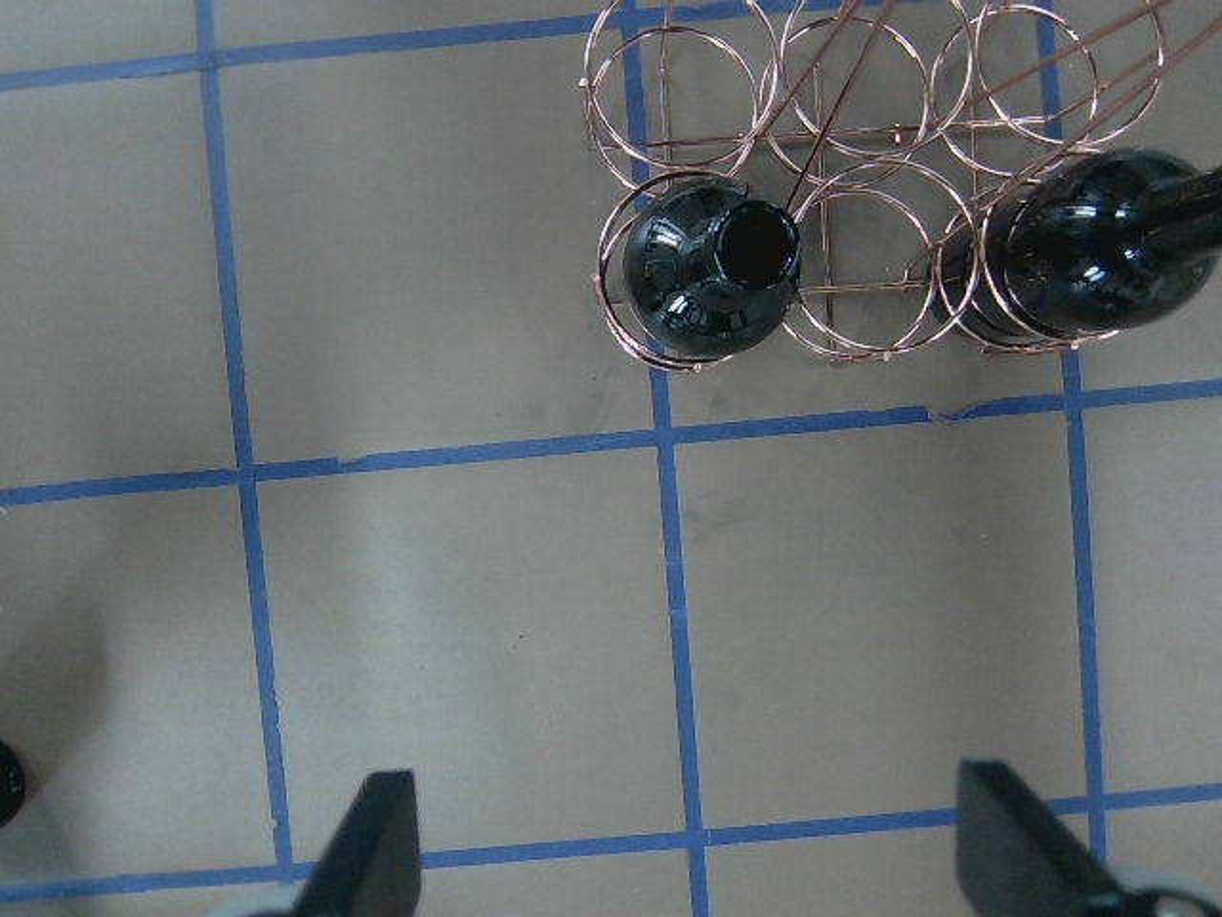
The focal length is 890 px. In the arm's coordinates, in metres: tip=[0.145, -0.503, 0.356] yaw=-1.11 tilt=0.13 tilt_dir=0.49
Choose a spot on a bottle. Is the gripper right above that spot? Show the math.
Bottle: at (711, 249)
Spot straight below the gripper: (641, 567)
Gap right in the picture ≈ 0.018 m
Gap up in the picture ≈ 0.120 m
Picture right, in the arm's axes = (cos(yaw), sin(yaw)) = (cos(-1.11), sin(-1.11)) = (0.445, -0.896)
Picture up, in the arm's axes = (-sin(yaw), cos(yaw)) = (0.896, 0.445)
Move = gap right * picture right + gap up * picture up = 0.018 * (0.445, -0.896) + 0.120 * (0.896, 0.445) = (0.116, 0.037) m
New position = tip + move = (0.145, -0.503) + (0.116, 0.037) = (0.261, -0.466) m
Length of the move = sqrt(0.116^2 + 0.037^2) = 0.122 m
Lined up (within 0.02 m)? 0.122 >= 0.02, so no
